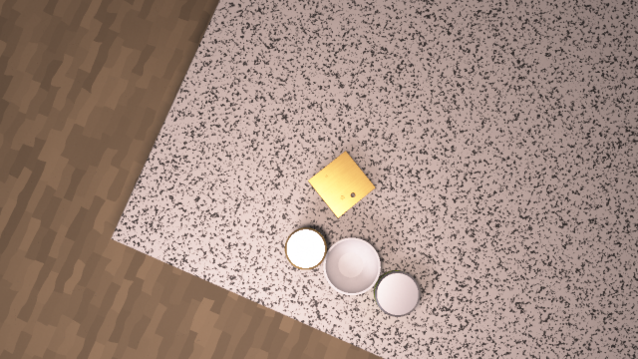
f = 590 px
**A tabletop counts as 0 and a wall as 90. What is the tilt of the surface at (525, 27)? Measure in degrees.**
0°.

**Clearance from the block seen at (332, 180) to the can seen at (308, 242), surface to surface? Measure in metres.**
0.044 meters.

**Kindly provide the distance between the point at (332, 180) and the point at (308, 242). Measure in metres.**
0.151 meters.

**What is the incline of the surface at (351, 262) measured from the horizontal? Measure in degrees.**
0°.

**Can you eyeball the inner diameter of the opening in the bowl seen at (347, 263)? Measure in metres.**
0.098 meters.

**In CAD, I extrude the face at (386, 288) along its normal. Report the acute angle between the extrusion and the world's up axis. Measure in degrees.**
0°.

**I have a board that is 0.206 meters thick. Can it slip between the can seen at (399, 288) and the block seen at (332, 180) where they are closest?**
No.

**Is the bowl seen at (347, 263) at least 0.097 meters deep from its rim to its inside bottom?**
No.

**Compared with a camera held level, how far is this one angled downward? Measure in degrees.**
85°.

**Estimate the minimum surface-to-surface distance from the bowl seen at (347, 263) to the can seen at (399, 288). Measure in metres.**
0.006 meters.

